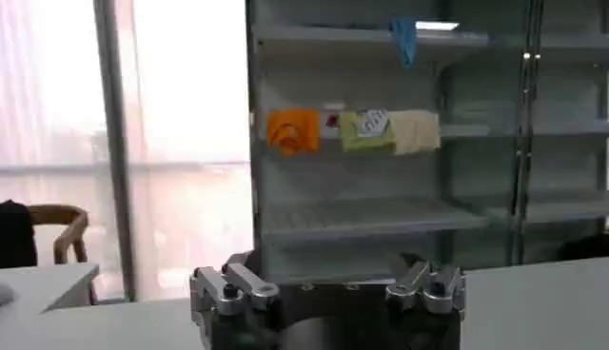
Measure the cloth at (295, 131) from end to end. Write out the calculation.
True size ≈ 17.9 cm
Edges: (266, 134), (318, 130)
Size in pixels = √((318 - 266)² + (134 - 130)²) = 52 px
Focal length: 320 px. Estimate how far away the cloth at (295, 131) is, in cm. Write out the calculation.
Depth = focal length · true size / size in pixels = 320 · 17.9 / 52 = 110.2 cm
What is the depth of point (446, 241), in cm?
157.7
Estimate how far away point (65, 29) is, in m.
1.482
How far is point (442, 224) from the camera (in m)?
1.195
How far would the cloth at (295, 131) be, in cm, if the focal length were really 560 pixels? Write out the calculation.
Depth = focal length · true size / size in pixels = 560 · 17.9 / 52 = 192.8 cm
